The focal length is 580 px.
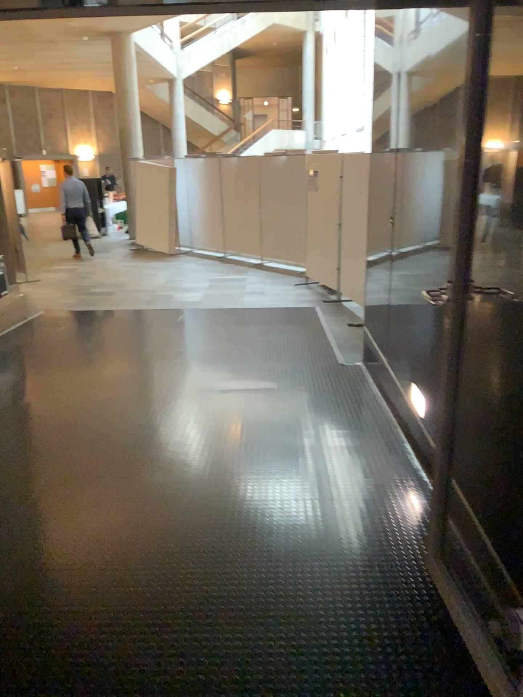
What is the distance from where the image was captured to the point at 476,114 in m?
1.67

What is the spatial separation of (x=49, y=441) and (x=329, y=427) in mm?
1729

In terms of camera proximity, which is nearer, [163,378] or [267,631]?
[267,631]

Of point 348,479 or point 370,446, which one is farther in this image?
point 370,446

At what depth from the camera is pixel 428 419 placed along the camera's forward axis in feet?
6.59

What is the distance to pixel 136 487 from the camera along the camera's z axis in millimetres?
2947

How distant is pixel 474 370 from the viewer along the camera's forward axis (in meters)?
1.74

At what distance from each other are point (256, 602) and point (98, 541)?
781 millimetres

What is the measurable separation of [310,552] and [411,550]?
41 centimetres

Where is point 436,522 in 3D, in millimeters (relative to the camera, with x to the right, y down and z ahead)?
(614, 625, 2066)

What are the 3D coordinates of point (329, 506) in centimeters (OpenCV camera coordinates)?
(32, 75, 274)

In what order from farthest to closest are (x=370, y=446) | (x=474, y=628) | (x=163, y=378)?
1. (x=163, y=378)
2. (x=370, y=446)
3. (x=474, y=628)

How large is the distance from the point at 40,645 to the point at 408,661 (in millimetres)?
1187

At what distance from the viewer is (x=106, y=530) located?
8.41 feet

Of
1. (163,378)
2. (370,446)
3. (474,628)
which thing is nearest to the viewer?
(474,628)

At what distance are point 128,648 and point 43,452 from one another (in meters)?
1.76

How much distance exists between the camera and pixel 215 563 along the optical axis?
2330 millimetres

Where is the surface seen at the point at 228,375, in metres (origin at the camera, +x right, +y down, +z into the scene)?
(-0.27, 0.24, 4.72)

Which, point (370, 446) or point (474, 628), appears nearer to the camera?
point (474, 628)

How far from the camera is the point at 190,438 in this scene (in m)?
3.56

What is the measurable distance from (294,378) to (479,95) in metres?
3.16

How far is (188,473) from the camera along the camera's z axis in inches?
122

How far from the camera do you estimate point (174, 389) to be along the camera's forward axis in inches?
176
